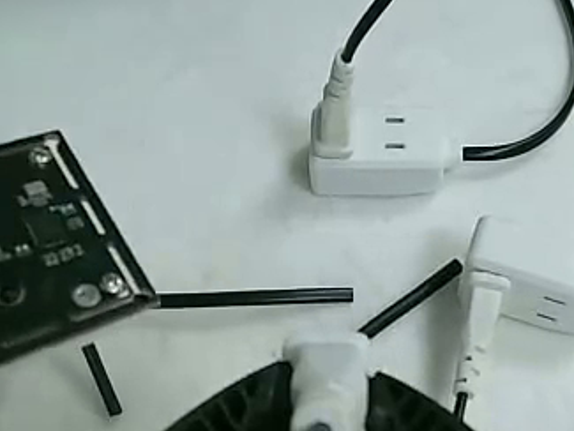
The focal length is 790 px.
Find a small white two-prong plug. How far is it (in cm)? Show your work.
Pixel: (324, 375)
Edges: (294, 407), (366, 407)
Size in the image = 366 - 294 = 72 px
Physical size: about 1.2 cm
Distance = focal length * physical size / size in the image = 790 * 1.2 / 72 = 13.2 cm
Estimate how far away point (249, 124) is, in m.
0.33
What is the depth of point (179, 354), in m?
0.27
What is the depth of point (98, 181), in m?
0.31
